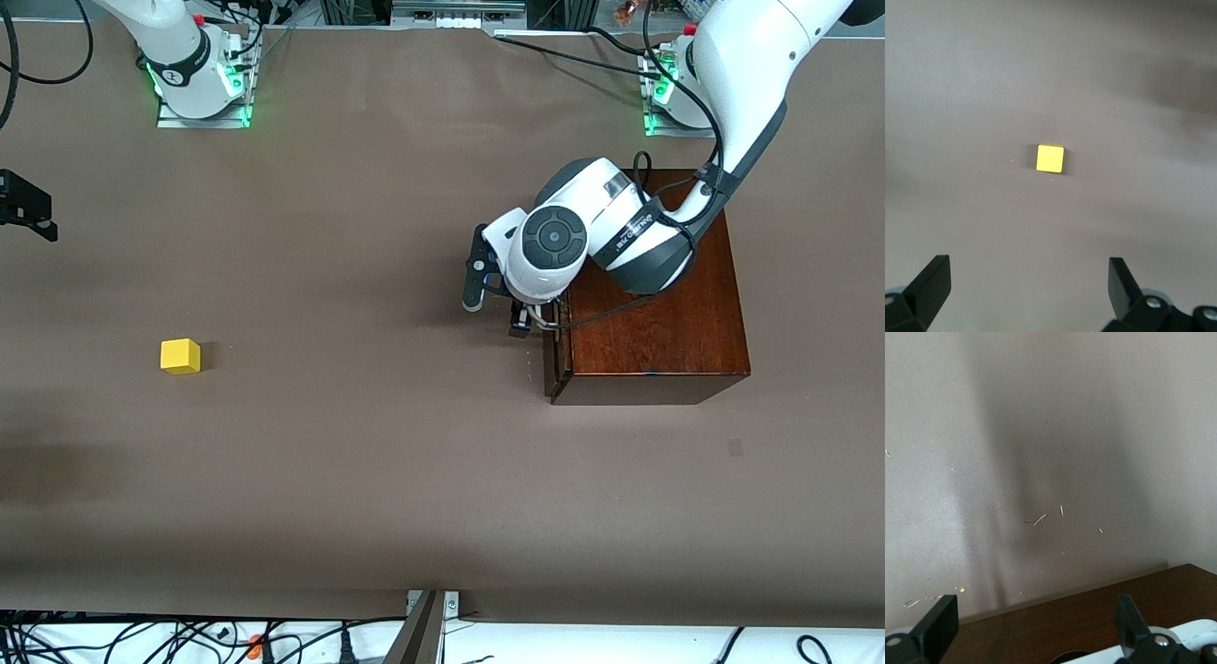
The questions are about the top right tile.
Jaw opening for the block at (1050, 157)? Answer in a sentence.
The estimated width of the block at (1050, 157) is 5.2 cm.
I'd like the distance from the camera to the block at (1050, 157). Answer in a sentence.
The distance from the camera to the block at (1050, 157) is 53.3 cm.
